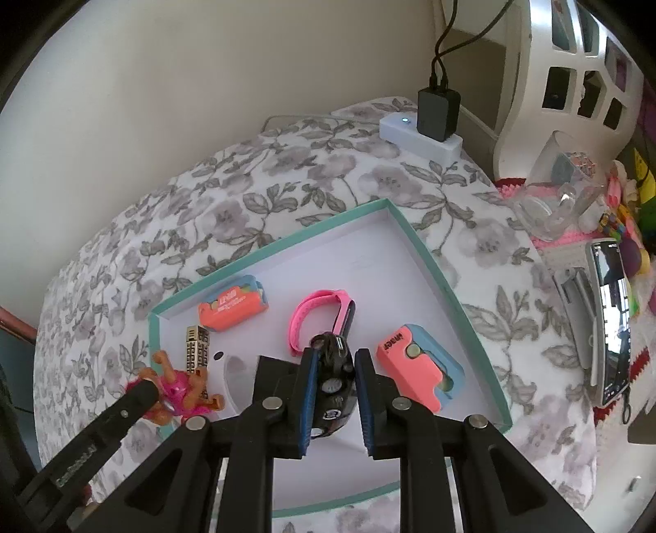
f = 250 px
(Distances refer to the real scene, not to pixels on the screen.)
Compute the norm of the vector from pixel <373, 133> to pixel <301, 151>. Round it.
about 11 cm
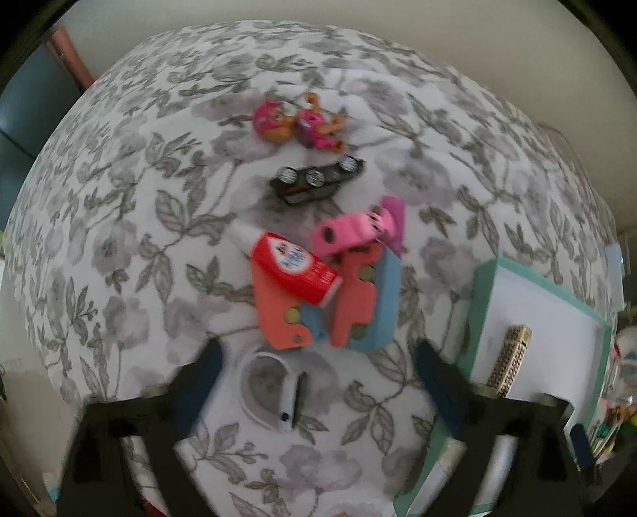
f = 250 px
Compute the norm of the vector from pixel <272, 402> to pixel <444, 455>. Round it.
about 13 cm
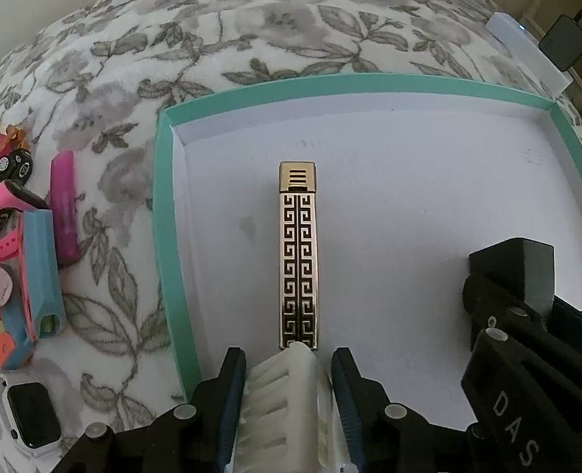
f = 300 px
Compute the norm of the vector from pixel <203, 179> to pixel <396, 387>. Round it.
about 14 cm
